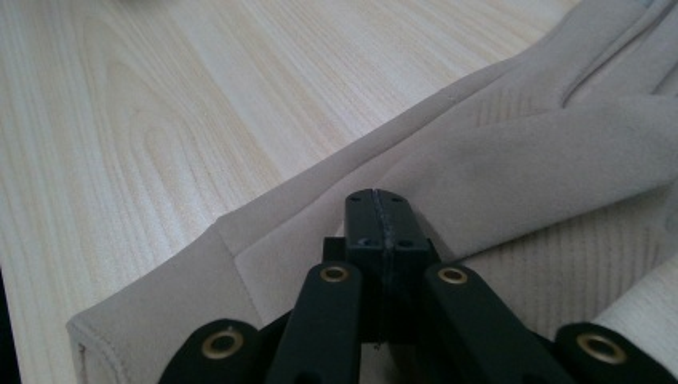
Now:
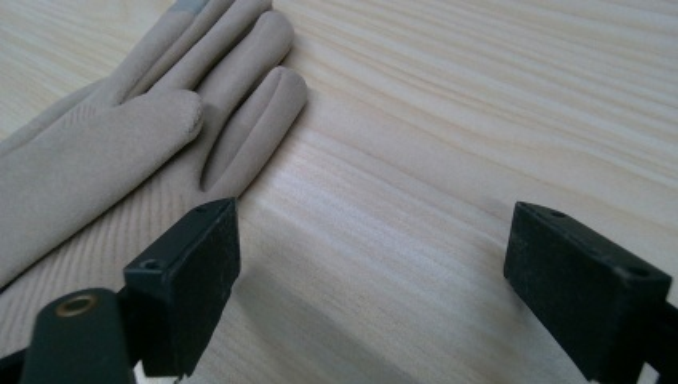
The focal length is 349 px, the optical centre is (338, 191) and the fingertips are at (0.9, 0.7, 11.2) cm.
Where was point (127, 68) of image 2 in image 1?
[571, 59]
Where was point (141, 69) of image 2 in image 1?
[588, 64]
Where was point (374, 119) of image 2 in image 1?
out of view
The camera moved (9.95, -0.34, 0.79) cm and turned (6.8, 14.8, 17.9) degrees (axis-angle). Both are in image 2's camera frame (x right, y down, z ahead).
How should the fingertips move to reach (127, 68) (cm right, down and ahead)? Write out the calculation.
Match in image 1: (571, 59)
Lens distortion: small
Corrected for the turn = (571, 59) rotated by (-6.8, -14.8, -17.9) degrees = (416, 73)
Shift in x = 416 - 127 = 289 px
Pixels from centre = 416 - 338 = 78 px
Depth = (focal length * move right - pixels from centre * move ahead) / shift = (349 * 9.95 - 78 * 0.79) / 289 = (3472.55 - 61.62) / 289 = 3410.93 / 289 = 11.8 cm
Right of the camera = (x - centre x) * depth / focal length = (127 - 338) * 11.8 / 349 = -7.1 cm
Down from the camera = (y - centre y) * depth / focal length = (68 - 191) * 11.8 / 349 = -4.2 cm
Offset = (right, down, depth) - fingertips = (-7.1, -4.2, 11.8) - (0.9, 0.7, 11.2) = (-8.0, -4.9, 0.6) cm
Between the fingers? no
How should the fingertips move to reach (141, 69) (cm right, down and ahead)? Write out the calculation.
Match in image 1: (588, 64)
Lens distortion: small
Corrected for the turn = (588, 64) rotated by (-6.8, -14.8, -17.9) degrees = (430, 74)
Shift in x = 430 - 141 = 289 px
Pixels from centre = 430 - 338 = 92 px
Depth = (focal length * move right - pixels from centre * move ahead) / shift = (349 * 9.95 - 92 * 0.79) / 289 = (3472.55 - 72.68) / 289 = 3399.87 / 289 = 11.8 cm
Right of the camera = (x - centre x) * depth / focal length = (141 - 338) * 11.8 / 349 = -6.7 cm
Down from the camera = (y - centre y) * depth / focal length = (69 - 191) * 11.8 / 349 = -4.1 cm
Offset = (right, down, depth) - fingertips = (-6.7, -4.1, 11.8) - (0.9, 0.7, 11.2) = (-7.6, -4.8, 0.6) cm
Between the fingers? no
